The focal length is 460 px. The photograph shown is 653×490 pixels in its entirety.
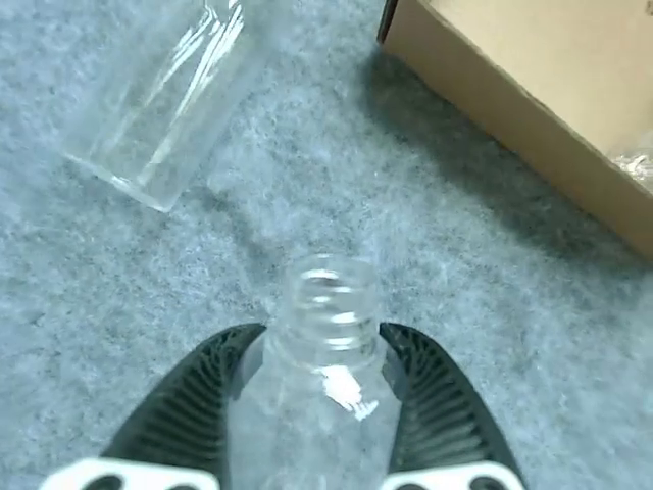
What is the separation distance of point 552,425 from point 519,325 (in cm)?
4.0

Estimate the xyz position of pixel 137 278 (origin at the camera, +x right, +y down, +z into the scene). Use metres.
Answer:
(-0.076, 0.012, 0.174)

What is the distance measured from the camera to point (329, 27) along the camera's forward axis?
18.9 cm

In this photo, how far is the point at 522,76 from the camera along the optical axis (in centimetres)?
19.0

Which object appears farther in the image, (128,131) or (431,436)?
(128,131)

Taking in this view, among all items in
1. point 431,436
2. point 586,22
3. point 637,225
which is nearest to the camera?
point 431,436

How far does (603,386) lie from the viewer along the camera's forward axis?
0.180m

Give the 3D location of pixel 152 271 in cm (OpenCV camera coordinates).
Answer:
(-7.0, 1.0, 17.5)

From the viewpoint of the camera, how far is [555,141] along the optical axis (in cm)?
16.0

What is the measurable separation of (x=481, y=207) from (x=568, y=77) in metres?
0.067

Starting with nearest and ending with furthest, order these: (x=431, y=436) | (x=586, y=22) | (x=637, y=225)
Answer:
1. (x=431, y=436)
2. (x=637, y=225)
3. (x=586, y=22)

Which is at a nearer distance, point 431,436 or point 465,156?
point 431,436

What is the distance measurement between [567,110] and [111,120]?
183 mm

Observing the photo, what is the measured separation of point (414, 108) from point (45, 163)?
146mm

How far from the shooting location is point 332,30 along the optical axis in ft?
0.619

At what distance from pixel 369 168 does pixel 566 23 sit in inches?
4.12

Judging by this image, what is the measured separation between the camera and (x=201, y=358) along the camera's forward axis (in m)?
0.101

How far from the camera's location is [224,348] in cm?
10.5

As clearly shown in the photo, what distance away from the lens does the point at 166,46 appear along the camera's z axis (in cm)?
18.4

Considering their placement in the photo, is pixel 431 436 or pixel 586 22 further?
pixel 586 22

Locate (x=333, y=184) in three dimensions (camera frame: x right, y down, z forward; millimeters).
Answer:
(-2, -24, 182)

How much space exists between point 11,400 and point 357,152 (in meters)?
0.158

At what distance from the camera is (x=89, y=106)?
0.180 meters
